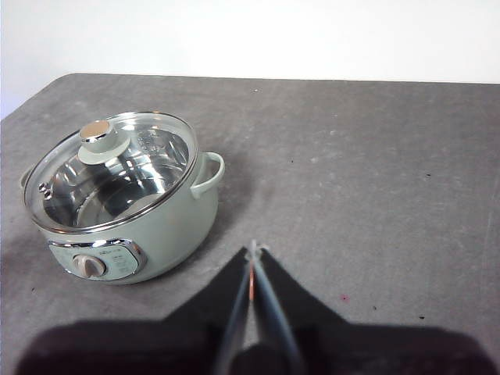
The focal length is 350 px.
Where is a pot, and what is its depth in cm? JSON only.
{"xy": [120, 198], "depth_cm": 57.2}
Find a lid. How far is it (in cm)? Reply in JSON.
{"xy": [108, 173], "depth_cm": 55.0}
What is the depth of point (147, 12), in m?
0.819
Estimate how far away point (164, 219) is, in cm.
42.9
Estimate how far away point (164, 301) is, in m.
0.474
